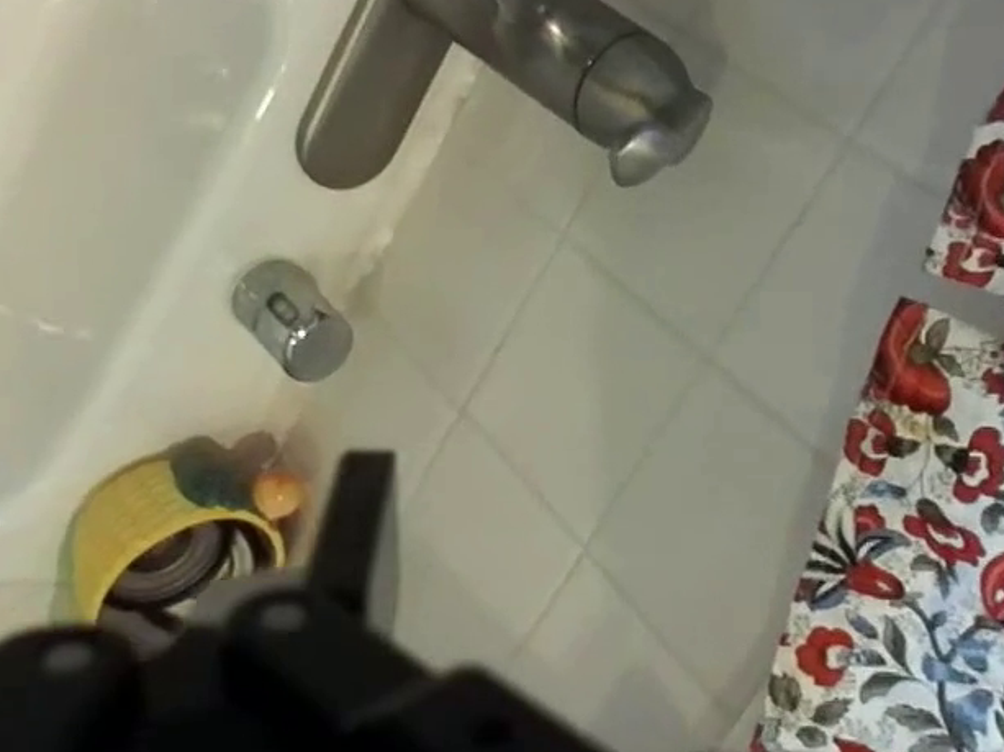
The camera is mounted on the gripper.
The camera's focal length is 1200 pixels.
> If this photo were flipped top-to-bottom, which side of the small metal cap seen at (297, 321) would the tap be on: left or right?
Right.
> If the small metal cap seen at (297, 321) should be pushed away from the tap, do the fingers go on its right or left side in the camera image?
Right.
